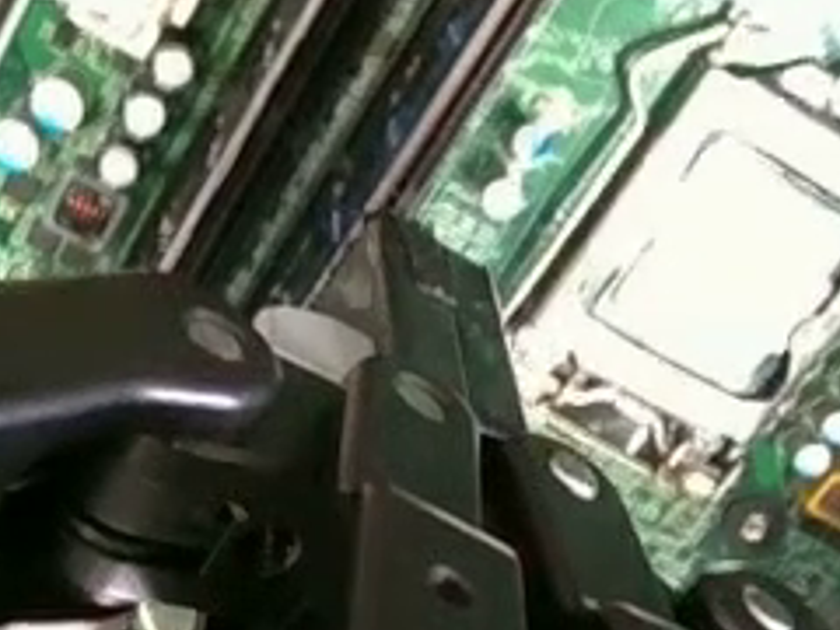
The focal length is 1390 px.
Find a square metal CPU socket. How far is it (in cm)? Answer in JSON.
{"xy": [754, 229], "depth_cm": 22.5}
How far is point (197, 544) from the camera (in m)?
0.114
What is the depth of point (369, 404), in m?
0.118
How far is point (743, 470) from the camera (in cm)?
25.0
